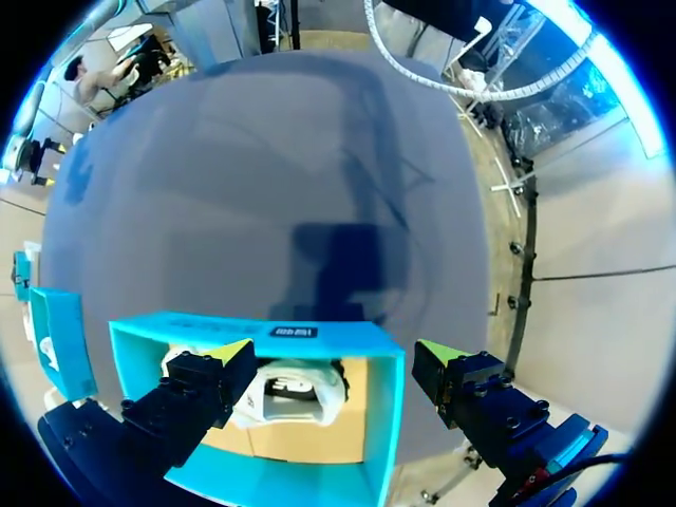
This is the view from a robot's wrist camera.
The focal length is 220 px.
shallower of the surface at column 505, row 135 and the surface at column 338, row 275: surface at column 338, row 275
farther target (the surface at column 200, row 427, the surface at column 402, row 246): surface at column 402, row 246
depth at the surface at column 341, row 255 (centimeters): 34
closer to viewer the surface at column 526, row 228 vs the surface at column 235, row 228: surface at column 235, row 228
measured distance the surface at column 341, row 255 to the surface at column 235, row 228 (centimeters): 18
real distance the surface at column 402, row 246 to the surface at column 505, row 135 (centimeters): 190
